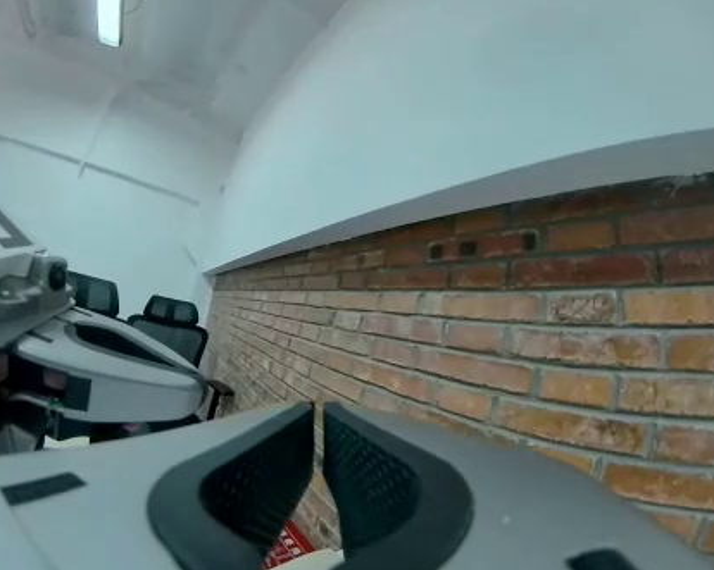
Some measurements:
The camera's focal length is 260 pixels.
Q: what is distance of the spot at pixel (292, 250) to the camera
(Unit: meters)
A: 0.97 m
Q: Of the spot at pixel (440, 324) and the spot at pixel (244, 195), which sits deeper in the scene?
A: the spot at pixel (244, 195)
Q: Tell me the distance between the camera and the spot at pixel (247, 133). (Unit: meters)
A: 2.40 m
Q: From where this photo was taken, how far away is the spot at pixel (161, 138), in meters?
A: 2.04 m
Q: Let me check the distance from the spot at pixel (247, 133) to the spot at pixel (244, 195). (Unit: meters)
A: 1.39 m
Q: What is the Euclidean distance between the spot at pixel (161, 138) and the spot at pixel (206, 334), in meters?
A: 2.19 m
